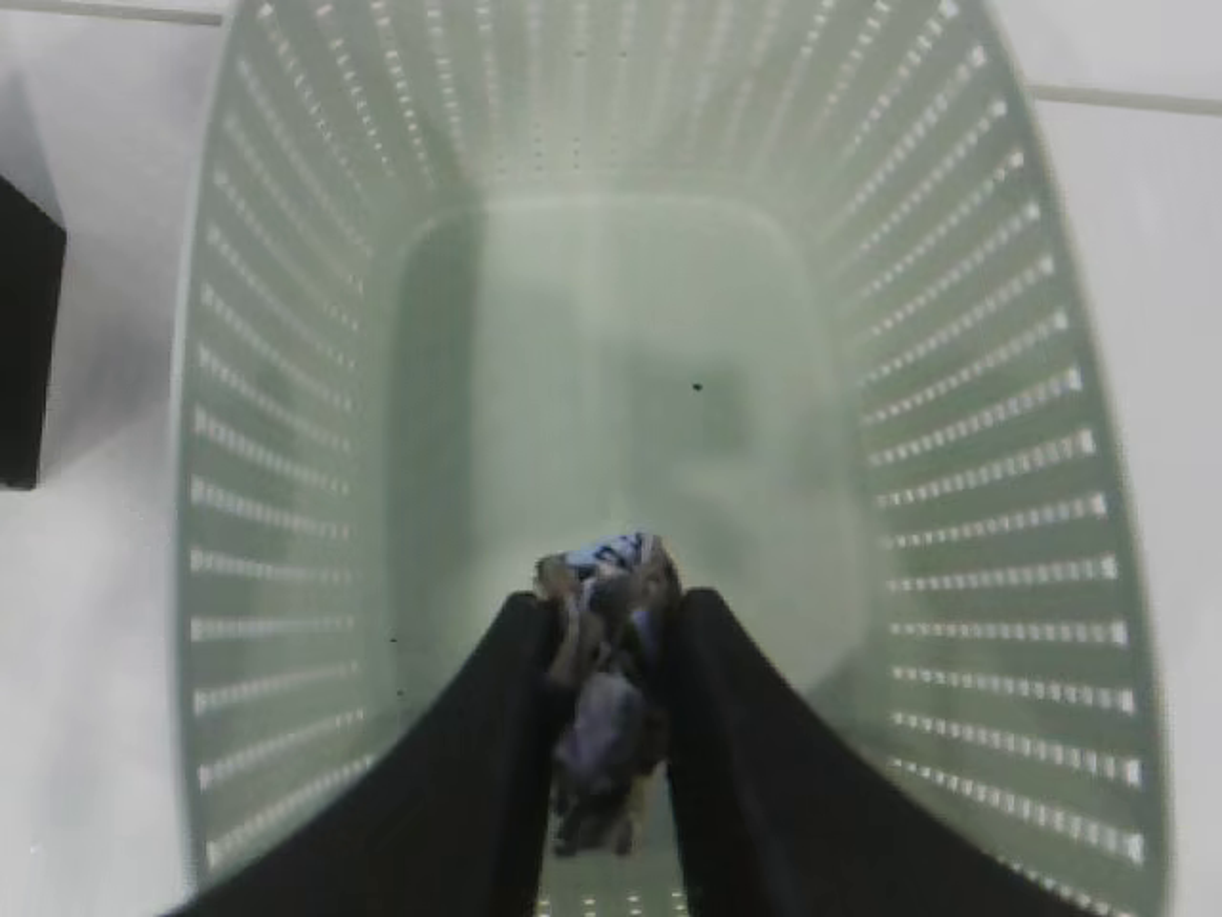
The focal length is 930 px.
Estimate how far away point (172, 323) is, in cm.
24.8
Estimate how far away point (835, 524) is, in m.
0.24
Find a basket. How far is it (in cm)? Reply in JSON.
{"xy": [285, 478], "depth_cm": 19.2}
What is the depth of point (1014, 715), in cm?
18.7
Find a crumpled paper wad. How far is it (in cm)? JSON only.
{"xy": [608, 707], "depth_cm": 9.7}
